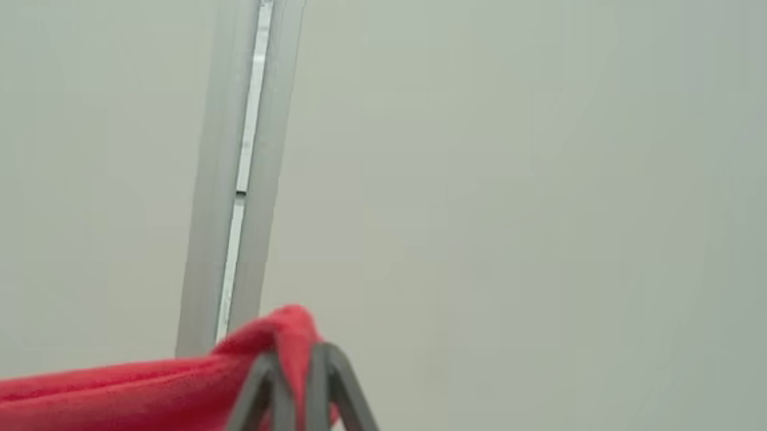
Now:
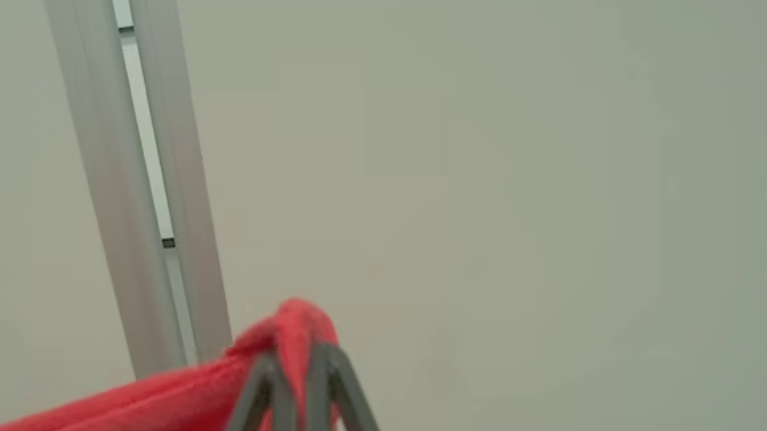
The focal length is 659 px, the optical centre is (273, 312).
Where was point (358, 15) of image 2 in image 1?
[386, 257]
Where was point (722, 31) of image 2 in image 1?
[607, 328]
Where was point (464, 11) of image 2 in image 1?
[450, 273]
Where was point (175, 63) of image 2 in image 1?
[263, 251]
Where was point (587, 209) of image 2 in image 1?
[506, 419]
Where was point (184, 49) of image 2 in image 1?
[272, 245]
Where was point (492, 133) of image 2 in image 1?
[453, 352]
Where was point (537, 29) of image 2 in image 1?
[493, 296]
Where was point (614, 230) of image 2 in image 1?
out of view
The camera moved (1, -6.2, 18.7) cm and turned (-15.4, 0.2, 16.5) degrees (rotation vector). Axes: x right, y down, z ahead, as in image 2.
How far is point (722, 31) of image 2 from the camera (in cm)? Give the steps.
Match in image 1: (607, 328)
Lens distortion: too large to triangulate
Depth: about 36.0 cm
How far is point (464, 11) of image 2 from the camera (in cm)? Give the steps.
Match in image 1: (450, 273)
Lens distortion: small
Corrected for the turn = (450, 273) rotated by (15.4, -0.2, -16.5) degrees = (413, 37)
Shift in x = 413 - 464 = -51 px
Pixels from centre = 413 - 273 = 140 px
Depth = (focal length * move right - pixels from centre * move ahead) / shift = (659 * 1 - 140 * 18.7) / (-51) = (659 - 2618) / (-51) = -1959 / (-51) = 38.4 cm
